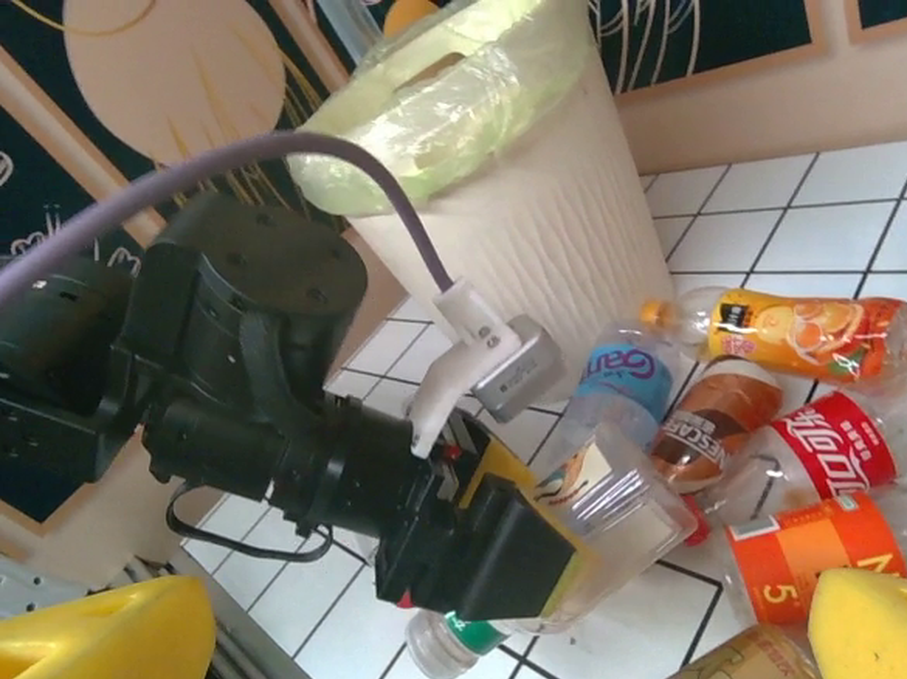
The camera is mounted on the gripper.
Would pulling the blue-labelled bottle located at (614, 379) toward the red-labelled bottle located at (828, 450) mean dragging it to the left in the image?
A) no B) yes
A
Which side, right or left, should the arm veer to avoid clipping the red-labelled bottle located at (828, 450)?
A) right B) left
B
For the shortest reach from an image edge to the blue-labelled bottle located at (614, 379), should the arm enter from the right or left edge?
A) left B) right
B
